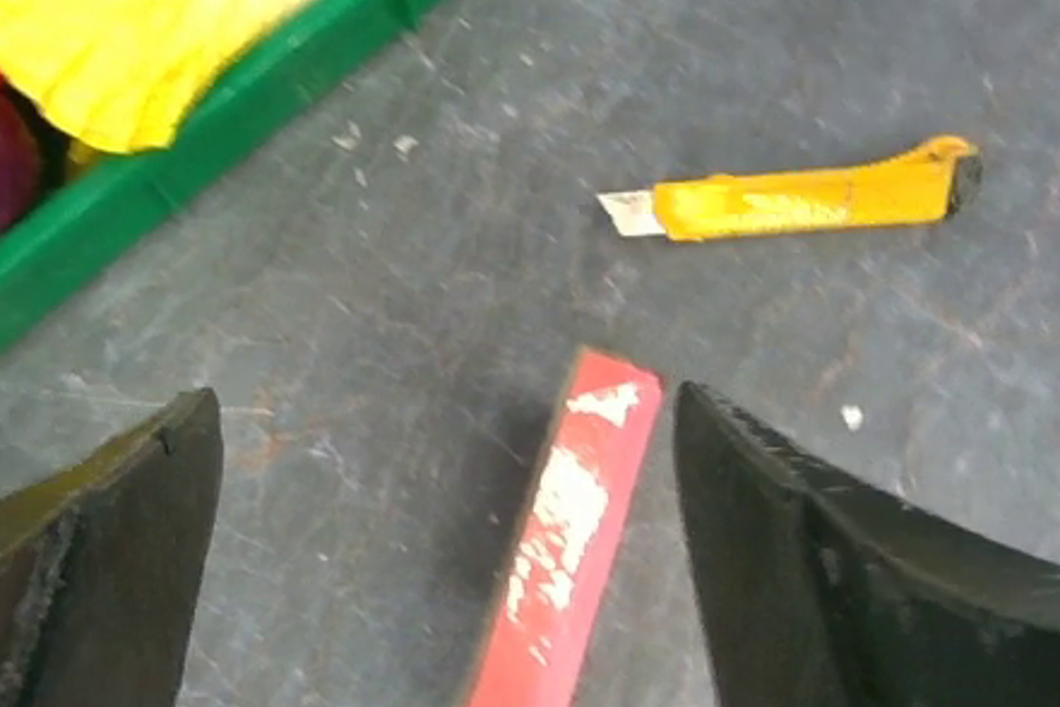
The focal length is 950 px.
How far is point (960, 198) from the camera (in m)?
0.364
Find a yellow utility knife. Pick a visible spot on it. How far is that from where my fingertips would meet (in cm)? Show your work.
Where the fingertips would meet: pixel (444, 417), depth ≈ 14.9 cm
Yellow utility knife: pixel (912, 188), depth ≈ 35.6 cm
Forward = object depth - fingertip depth = 35.6 - 14.9 = 20.7 cm
Right of the fingertips ≈ 17.4 cm
Down from the fingertips ≈ -5.9 cm
Straight-line distance = √(forward² + right² + down²) = √(20.7² + 17.4² + (-5.9)²) = 27.7 cm
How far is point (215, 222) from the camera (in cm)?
38.4
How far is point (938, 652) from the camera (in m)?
0.070
